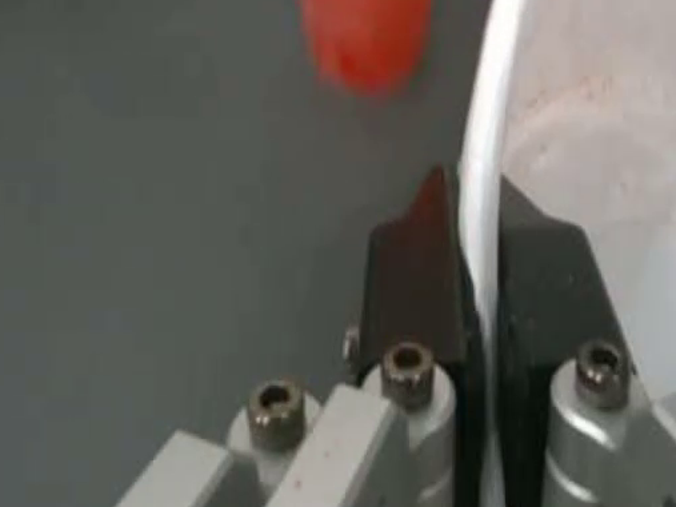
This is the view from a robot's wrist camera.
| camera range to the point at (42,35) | 31 centimetres |
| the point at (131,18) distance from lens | 32 centimetres |
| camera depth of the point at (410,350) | 9 centimetres |
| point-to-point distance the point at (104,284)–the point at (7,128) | 8 centimetres |
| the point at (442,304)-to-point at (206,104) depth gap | 20 centimetres |
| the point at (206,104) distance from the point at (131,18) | 5 centimetres |
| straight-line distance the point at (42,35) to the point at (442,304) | 28 centimetres |
